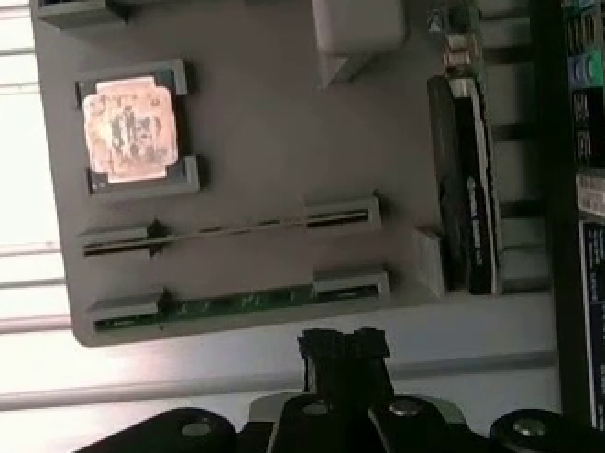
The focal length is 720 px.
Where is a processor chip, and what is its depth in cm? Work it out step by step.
Pixel: (132, 138)
Opposite edges: (124, 79), (137, 181)
Apparent size = √((137 - 124)² + (181 - 79)²) = 103 px
Actual size ≈ 5.0 cm
Depth = focal length · actual size / apparent size = 720 · 5.0 / 103 = 35.0 cm
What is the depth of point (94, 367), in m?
0.37
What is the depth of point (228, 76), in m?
0.36
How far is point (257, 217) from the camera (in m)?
0.36
